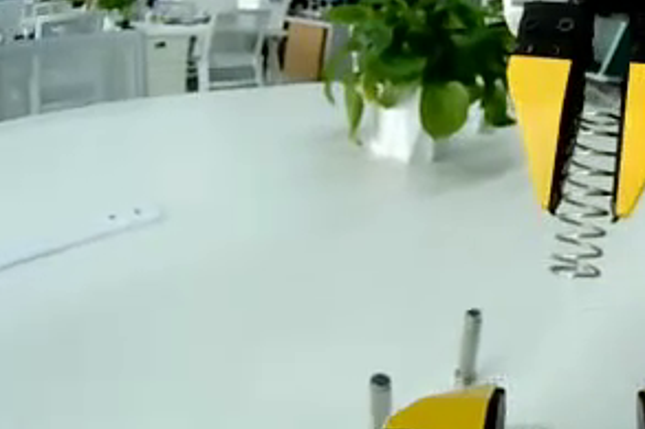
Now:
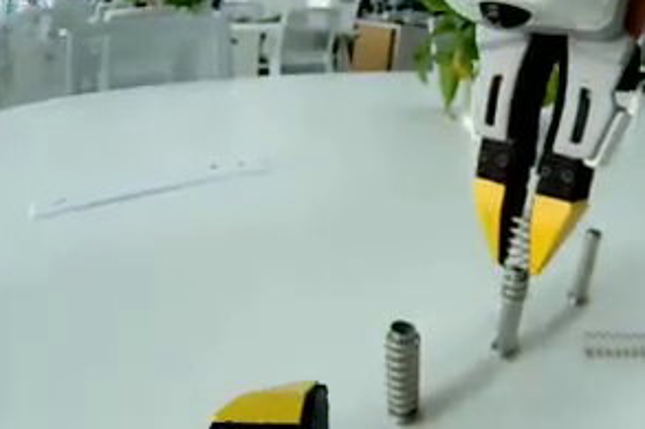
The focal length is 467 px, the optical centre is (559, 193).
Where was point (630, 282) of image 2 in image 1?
[530, 348]
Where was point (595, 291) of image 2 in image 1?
[483, 365]
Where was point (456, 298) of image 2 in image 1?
[341, 381]
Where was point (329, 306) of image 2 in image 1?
[214, 396]
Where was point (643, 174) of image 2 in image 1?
hidden
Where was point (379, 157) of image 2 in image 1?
[279, 197]
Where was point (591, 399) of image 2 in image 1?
out of view
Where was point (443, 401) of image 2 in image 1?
out of view
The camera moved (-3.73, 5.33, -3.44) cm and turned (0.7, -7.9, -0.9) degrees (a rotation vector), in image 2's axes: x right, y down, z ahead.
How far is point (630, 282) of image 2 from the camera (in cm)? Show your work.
Same point in image 1: (530, 348)
Lens distortion: too large to triangulate
Estimated depth ≈ 39.5 cm
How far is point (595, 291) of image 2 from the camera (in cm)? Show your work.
Same point in image 1: (483, 365)
Lens distortion: too large to triangulate
Estimated depth ≈ 36.8 cm
